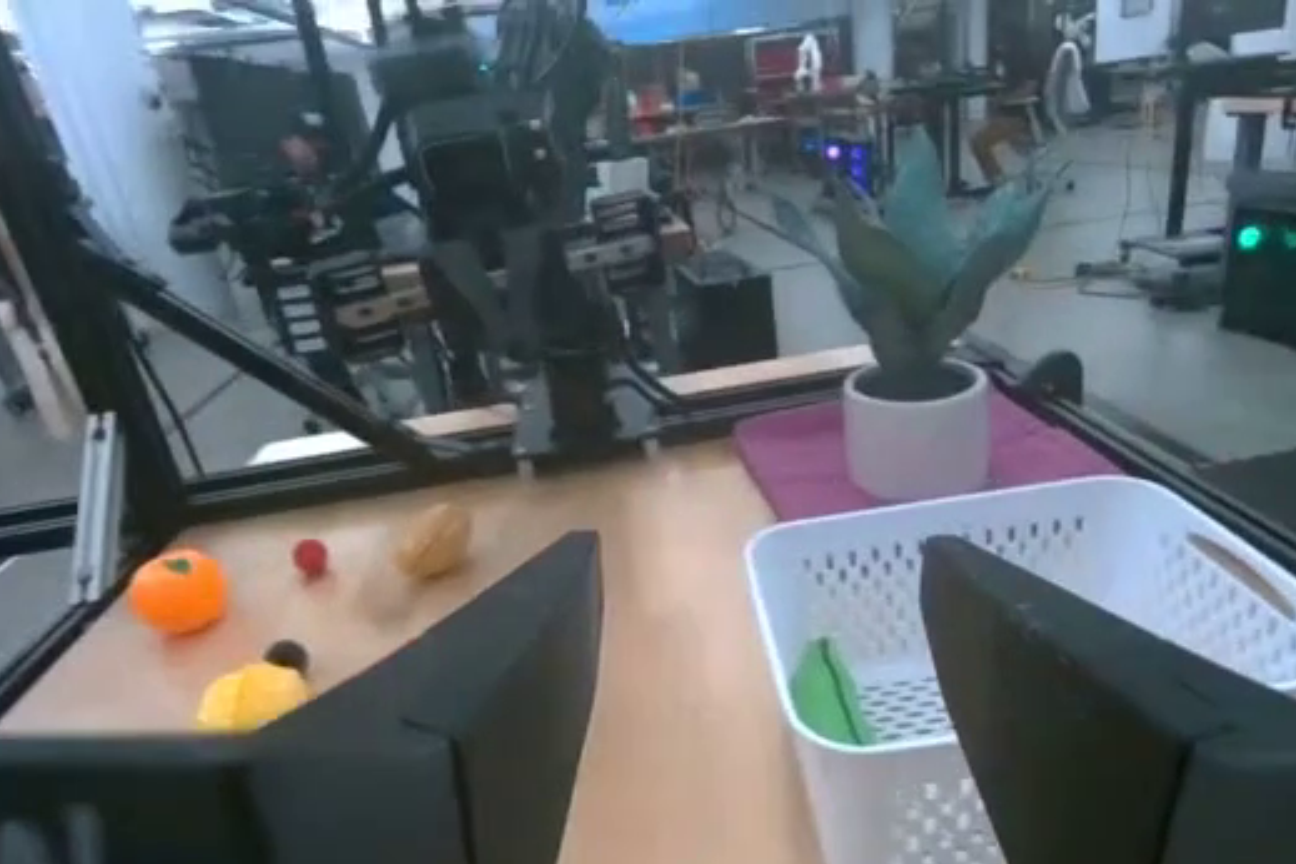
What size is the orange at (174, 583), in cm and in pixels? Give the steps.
Physical size ≈ 5.3 cm
Edges: (160, 555), (197, 629)
Size in the image = √((197 − 160)² + (629 − 555)²) = 83 px
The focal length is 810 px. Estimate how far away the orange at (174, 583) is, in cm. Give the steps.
Depth = focal length × physical size ÷ size in the image = 810 × 5.3 ÷ 83 = 51.7 cm
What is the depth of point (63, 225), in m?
0.589
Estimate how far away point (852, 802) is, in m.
0.255
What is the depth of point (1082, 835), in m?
0.073
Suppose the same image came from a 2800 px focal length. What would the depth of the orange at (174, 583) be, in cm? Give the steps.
Depth = focal length × physical size ÷ size in the image = 2800 × 5.3 ÷ 83 = 178.8 cm
